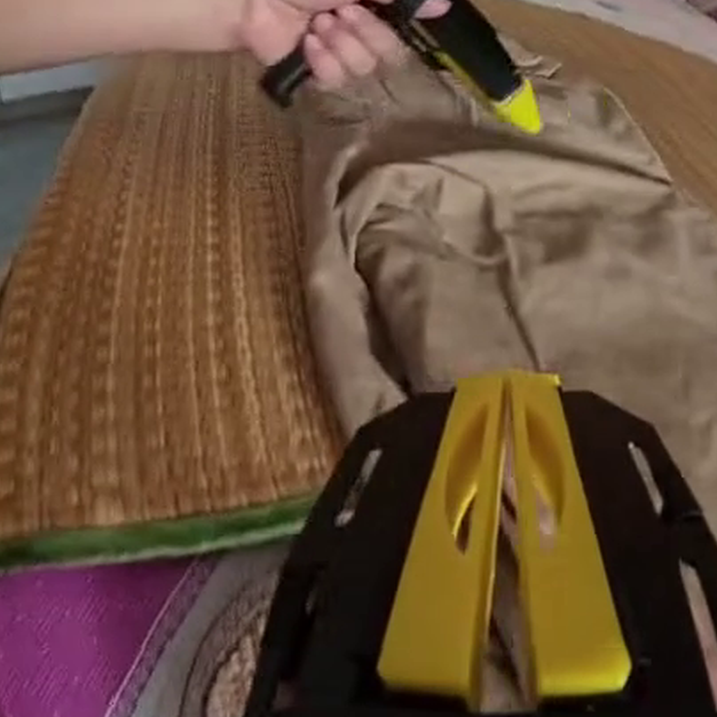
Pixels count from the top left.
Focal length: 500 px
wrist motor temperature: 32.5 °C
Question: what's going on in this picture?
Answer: a gripper with yellow fingers is over a brown piece of clothing on a woven mat with a green edge, while a hand holds another black and yellow gripper at the far end.

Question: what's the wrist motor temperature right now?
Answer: 32.5 °C

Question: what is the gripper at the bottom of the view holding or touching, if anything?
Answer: its tips are at the brown fabric, but it's hard to tell if they're actually pinching it.

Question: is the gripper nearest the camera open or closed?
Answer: closed, or nearly so

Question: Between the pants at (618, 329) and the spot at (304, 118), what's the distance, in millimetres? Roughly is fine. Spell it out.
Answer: four hundred fifty-nine millimetres

